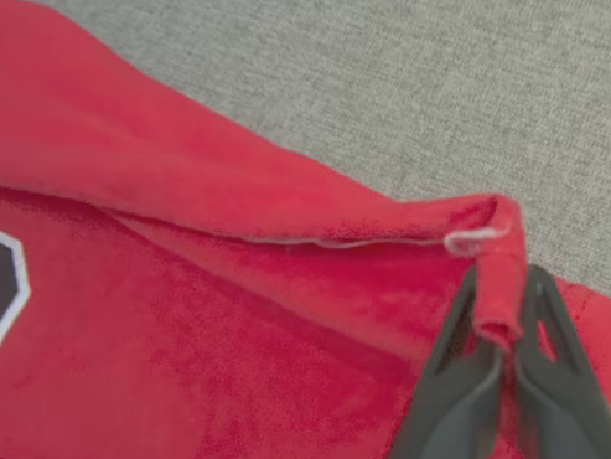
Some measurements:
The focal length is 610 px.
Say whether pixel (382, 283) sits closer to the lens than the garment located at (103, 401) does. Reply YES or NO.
YES
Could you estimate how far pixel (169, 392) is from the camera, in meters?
0.164
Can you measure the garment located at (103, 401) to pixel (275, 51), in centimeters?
10.5
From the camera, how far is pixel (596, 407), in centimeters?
6.8
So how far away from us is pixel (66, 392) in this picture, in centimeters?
17.2
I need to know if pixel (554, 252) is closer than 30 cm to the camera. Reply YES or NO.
YES
